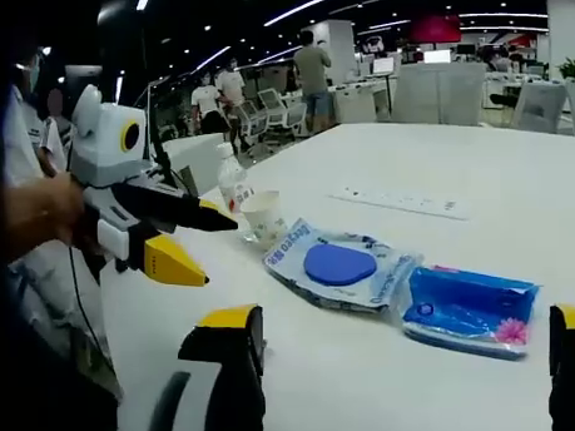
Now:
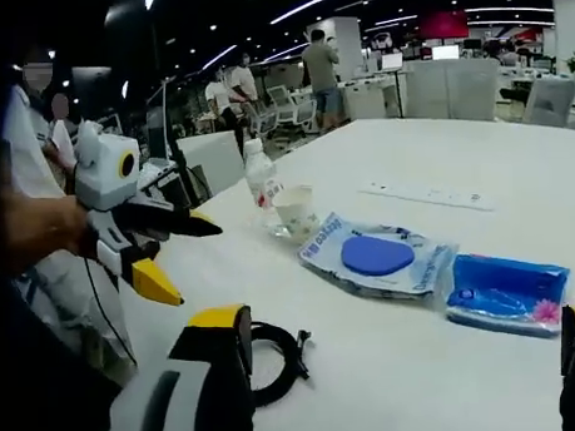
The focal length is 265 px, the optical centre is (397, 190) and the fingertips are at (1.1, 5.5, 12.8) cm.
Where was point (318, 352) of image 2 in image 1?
[277, 362]
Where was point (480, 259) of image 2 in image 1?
[441, 273]
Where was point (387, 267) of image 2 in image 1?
[348, 277]
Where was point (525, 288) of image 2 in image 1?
[488, 306]
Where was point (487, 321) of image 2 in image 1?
[446, 339]
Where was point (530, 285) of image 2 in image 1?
[493, 302]
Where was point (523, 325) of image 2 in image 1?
[484, 345]
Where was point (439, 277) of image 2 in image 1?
[396, 291]
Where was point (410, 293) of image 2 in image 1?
[366, 306]
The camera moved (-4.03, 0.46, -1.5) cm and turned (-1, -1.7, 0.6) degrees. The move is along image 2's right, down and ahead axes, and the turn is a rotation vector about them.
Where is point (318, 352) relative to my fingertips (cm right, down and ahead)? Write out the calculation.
Match in image 1: (277, 362)
Lens distortion: too large to triangulate
Depth: about 24.9 cm
Right of the camera: about -8.9 cm
Down from the camera: about 18.3 cm
From the fingertips = (right, down, depth) - fingertips = (-8.9, 18.3, 24.9) - (1.1, 5.5, 12.8) = (-10.0, 12.8, 12.1) cm
Would the fingertips close on that exact spot? no
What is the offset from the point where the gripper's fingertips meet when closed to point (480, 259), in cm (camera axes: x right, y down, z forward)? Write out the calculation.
Match in image 1: (441, 273)
Lens distortion: too large to triangulate
Depth: about 28.0 cm
Right of the camera: about 9.3 cm
Down from the camera: about 7.8 cm
From the fingertips = (right, down, depth) - fingertips = (9.3, 7.8, 28.0) - (1.1, 5.5, 12.8) = (8.2, 2.3, 15.2) cm
Would the fingertips close on that exact spot? no
